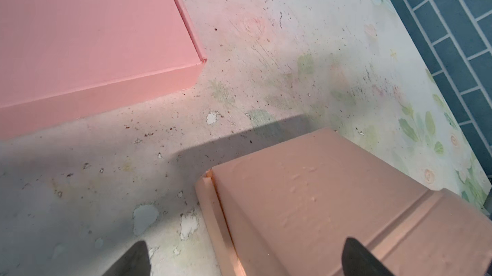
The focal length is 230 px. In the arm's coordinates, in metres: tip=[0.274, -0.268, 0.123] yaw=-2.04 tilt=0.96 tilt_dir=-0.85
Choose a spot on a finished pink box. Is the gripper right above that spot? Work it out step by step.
Finished pink box: pixel (65, 38)
Going straight down, the gripper lands at: (175, 236)
Offset right in the image ≈ -0.096 m
Offset up in the image ≈ 0.119 m
Image right, in the arm's axes = (cos(yaw), sin(yaw)) = (cos(-2.04), sin(-2.04)) = (-0.452, -0.892)
Image up, in the arm's axes = (-sin(yaw), cos(yaw)) = (0.892, -0.452)
Move = offset right * image right + offset up * image up = -0.096 * (-0.452, -0.892) + 0.119 * (0.892, -0.452) = (0.150, 0.032) m
Goal = tip + move = (0.274, -0.268) + (0.150, 0.032) = (0.424, -0.236) m
Distance to move = sqrt(0.150^2 + 0.032^2) = 0.153 m
Lined up (within 0.02 m)? 0.153 >= 0.02, so no
